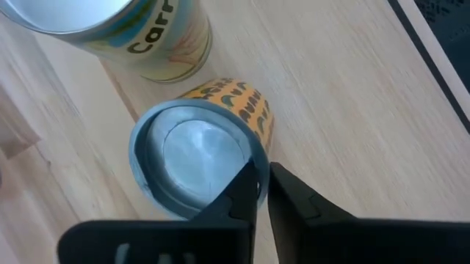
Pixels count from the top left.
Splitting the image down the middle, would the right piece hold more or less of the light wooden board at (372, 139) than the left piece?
more

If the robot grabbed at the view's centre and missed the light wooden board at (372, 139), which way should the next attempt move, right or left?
right

